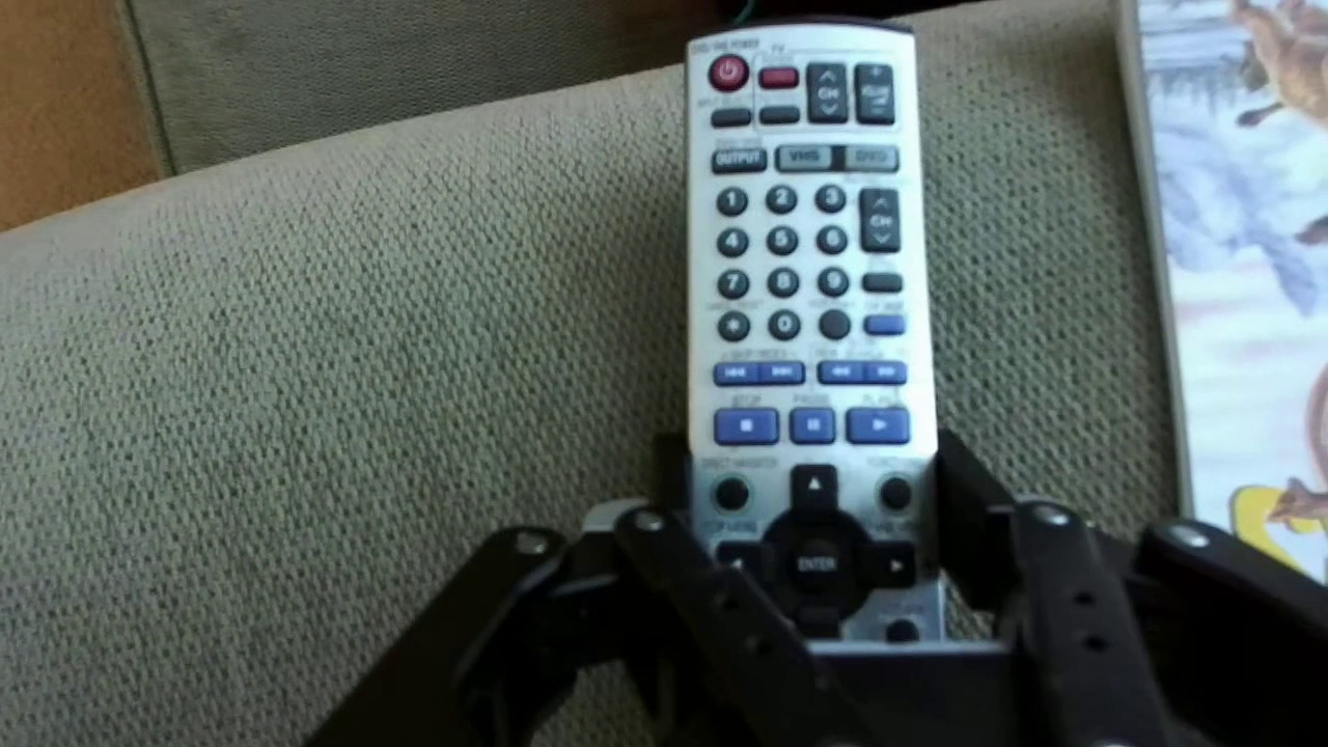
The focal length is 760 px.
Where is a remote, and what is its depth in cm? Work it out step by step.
Pixel: (809, 317)
Opposite edges: (689, 338), (929, 329)
Apparent size = √((929 − 689)² + (338 − 329)²) = 240 px
True size ≈ 4.8 cm
Depth = focal length × true size / apparent size = 760 × 4.8 / 240 = 15.2 cm
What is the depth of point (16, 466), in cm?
17.9
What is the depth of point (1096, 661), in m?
0.084
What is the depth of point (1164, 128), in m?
0.174
